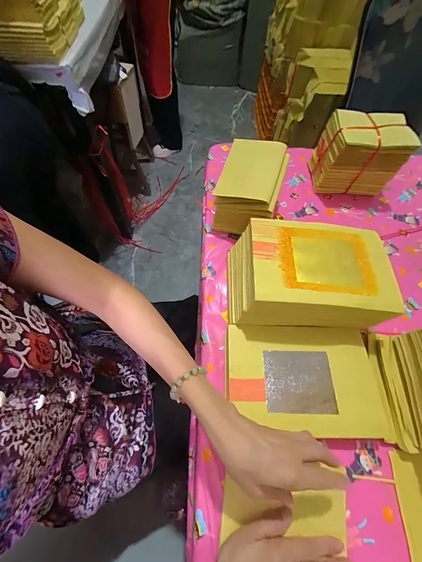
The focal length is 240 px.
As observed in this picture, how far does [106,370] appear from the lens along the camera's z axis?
426 millimetres

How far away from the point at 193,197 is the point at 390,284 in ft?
4.56

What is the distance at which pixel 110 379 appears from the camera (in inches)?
16.82

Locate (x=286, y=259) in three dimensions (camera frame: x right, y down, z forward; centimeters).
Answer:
(12.0, -3.4, 38.0)

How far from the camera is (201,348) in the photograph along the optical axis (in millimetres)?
428

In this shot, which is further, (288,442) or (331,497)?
(331,497)

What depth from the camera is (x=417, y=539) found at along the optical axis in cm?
31.6

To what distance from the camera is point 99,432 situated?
381 millimetres

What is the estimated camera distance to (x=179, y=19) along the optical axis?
1.94 metres

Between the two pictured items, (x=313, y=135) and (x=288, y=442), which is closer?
(x=288, y=442)

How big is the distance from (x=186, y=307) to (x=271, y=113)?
5.518 feet

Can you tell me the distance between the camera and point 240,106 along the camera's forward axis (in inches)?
86.39

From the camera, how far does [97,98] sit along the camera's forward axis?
4.052 feet

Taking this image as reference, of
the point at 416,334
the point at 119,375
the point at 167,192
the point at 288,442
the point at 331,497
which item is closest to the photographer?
the point at 288,442

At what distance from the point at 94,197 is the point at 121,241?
26.5 centimetres

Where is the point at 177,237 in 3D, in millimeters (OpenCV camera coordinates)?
(-198, -259, 1435)

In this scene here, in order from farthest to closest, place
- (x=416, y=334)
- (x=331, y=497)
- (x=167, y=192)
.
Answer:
1. (x=167, y=192)
2. (x=416, y=334)
3. (x=331, y=497)

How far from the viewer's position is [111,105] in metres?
1.20

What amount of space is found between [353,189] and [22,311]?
0.70 metres

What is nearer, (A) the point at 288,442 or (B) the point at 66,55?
(A) the point at 288,442

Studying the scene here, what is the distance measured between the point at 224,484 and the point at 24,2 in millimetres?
1145

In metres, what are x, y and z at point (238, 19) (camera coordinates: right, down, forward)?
(0.206, -1.979, 1.812)

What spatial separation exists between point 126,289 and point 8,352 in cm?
14.3
